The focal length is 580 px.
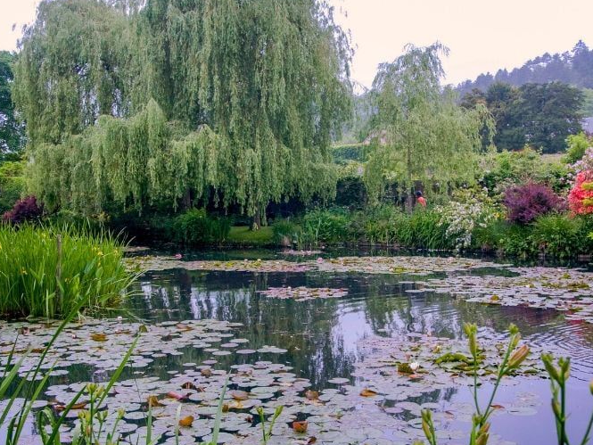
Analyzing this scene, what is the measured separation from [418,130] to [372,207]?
284 centimetres

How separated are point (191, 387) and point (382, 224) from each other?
490 inches

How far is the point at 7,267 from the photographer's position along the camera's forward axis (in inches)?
235

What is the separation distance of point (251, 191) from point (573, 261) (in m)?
7.22

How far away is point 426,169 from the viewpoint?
15.8m

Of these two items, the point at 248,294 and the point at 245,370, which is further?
the point at 248,294

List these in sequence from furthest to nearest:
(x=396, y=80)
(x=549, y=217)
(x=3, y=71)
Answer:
(x=3, y=71) → (x=396, y=80) → (x=549, y=217)

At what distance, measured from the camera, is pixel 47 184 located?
15.0 metres

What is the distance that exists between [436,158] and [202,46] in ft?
21.6

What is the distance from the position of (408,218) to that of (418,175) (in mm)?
1268

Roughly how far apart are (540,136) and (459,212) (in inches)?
962

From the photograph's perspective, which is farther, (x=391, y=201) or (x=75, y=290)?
(x=391, y=201)

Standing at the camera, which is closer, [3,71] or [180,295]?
[180,295]

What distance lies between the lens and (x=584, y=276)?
340 inches

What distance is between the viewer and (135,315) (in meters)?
6.51

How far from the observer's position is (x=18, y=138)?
30.5 metres

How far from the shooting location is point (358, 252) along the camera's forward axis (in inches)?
550

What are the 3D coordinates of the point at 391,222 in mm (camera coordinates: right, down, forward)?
(2576, 7, 15740)

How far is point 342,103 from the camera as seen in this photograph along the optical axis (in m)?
15.2

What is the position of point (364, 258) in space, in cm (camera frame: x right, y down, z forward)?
(145, 77, 1234)

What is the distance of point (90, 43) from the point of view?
1601cm

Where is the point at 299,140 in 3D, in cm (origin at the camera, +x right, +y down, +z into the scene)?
(8, -203, 1458)

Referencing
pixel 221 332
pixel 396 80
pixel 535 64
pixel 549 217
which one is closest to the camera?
pixel 221 332
